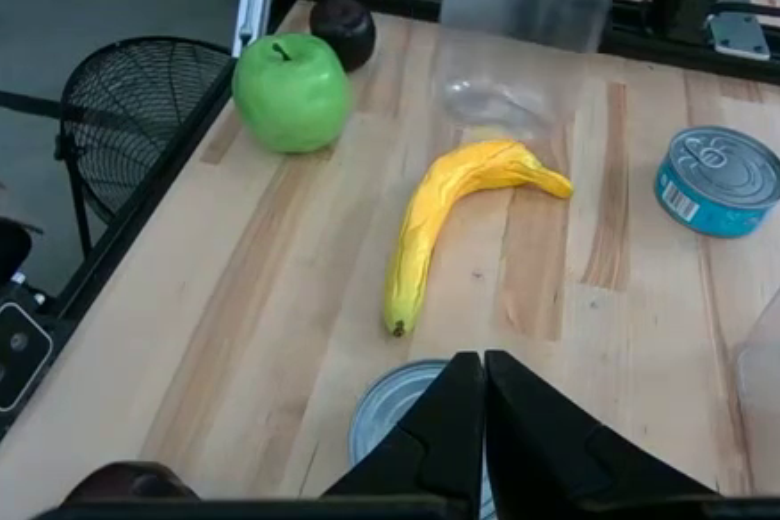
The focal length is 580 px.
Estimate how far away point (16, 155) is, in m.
1.54
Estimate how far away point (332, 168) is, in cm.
42.0
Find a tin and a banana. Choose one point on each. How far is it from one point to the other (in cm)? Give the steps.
Tin: at (720, 180), depth ≈ 40.2 cm
Banana: at (487, 164), depth ≈ 39.5 cm
Gap across the image ≈ 16.4 cm
Depth gap = 40.2 - 39.5 = 0.7 cm
Total distance = √(gap across the image² + depth gap²) = √(16.4² + 0.7²) = 16.4 cm
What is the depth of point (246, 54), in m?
0.38
